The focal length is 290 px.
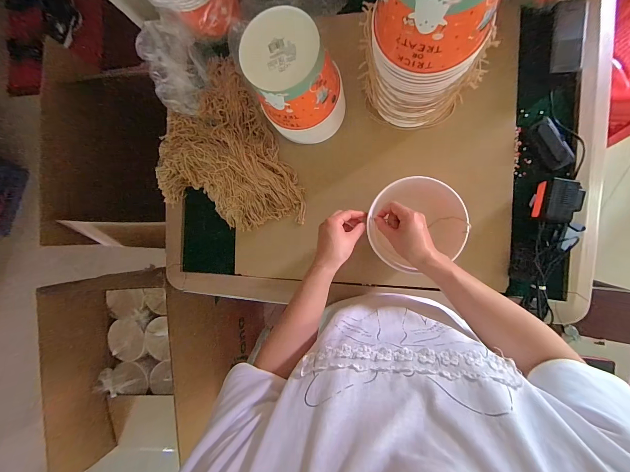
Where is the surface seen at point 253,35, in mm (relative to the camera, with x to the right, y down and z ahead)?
(-97, -314, 455)

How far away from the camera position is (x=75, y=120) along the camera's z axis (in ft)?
3.776

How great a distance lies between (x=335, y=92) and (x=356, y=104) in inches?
4.54

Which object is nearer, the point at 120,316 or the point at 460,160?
the point at 460,160

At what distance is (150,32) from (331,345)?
2.559ft

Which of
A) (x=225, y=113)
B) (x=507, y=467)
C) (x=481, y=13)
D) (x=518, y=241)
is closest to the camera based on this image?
(x=507, y=467)

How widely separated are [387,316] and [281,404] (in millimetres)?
220

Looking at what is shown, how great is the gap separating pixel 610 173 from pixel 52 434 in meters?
2.436

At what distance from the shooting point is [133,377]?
3.675 feet

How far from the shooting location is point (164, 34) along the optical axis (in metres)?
0.670

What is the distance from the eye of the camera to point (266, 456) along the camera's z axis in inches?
9.78

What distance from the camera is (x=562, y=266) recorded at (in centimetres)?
56.8

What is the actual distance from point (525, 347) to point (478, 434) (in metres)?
0.196

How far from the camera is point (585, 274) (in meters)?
0.570

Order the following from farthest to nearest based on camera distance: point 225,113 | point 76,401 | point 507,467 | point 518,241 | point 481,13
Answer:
point 76,401
point 225,113
point 518,241
point 481,13
point 507,467

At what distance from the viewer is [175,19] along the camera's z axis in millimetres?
612

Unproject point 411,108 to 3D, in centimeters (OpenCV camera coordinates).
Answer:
(17.2, -22.9, 52.0)

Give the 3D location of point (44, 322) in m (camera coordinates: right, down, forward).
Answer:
(-0.928, 0.295, 0.997)

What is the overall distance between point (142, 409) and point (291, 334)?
1.177 metres

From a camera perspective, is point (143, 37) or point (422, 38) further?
point (143, 37)

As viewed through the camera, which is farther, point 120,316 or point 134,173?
point 134,173

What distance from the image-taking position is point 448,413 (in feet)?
0.860

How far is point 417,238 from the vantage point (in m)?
0.458
